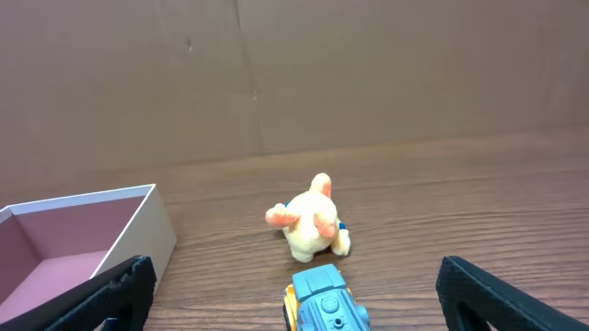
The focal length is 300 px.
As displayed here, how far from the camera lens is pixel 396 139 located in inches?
23.74

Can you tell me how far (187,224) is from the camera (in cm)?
45.1

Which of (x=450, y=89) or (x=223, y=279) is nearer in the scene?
(x=223, y=279)

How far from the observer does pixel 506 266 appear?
0.307 metres

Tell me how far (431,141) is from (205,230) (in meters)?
0.461

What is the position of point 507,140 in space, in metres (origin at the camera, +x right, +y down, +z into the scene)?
(0.408, -0.046, 0.559)

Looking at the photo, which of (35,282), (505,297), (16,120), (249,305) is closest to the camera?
(505,297)

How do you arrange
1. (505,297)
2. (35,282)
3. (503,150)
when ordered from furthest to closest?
(503,150)
(35,282)
(505,297)

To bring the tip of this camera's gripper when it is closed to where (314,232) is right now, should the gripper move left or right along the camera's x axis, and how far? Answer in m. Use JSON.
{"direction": "right", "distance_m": 0.025}

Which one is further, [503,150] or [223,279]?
[503,150]

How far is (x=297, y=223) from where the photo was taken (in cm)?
33.6

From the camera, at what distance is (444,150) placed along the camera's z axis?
0.559 m

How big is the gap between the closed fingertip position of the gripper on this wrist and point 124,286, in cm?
4.8

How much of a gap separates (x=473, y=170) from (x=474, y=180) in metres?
0.035

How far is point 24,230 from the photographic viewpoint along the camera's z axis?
15.30 inches

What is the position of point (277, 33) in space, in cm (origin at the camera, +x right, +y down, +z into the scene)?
(-2.5, -23.2, 52.8)

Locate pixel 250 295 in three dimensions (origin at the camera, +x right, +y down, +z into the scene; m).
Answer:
(-0.044, 0.140, 0.316)

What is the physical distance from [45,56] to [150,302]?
680mm

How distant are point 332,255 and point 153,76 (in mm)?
473

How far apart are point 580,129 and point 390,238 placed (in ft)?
1.624

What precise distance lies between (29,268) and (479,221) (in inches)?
23.12

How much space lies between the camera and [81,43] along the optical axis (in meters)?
0.551

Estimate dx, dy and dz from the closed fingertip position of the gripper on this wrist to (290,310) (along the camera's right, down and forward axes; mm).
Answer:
(-1, 89, 156)

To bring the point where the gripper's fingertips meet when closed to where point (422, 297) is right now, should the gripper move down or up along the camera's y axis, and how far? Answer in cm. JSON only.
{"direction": "down", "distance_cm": 9.5}

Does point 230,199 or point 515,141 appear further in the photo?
point 515,141

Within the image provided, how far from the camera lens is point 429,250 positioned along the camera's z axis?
1.115ft

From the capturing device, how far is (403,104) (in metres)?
0.572
